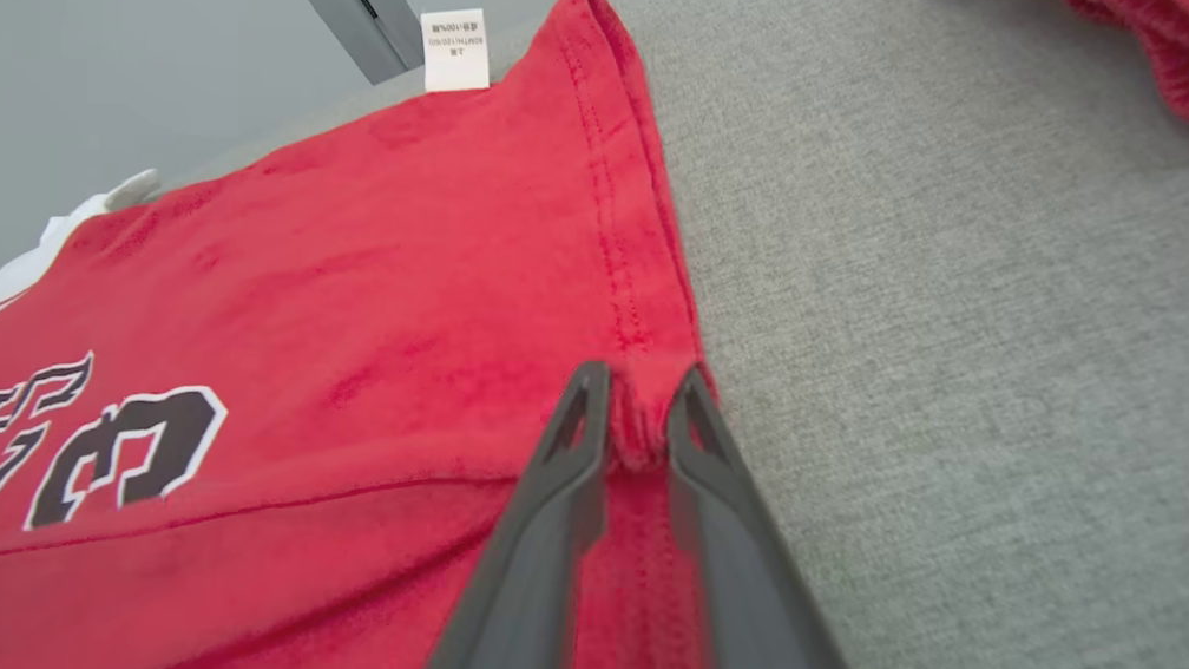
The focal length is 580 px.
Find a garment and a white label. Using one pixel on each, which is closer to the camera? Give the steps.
Garment: pixel (324, 322), depth ~ 17.8 cm
White label: pixel (455, 51), depth ~ 23.5 cm
Comparison: 17.8 < 23.5
Closer to the camera: garment
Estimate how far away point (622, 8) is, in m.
0.254
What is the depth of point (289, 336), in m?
0.180
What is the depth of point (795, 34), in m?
0.196
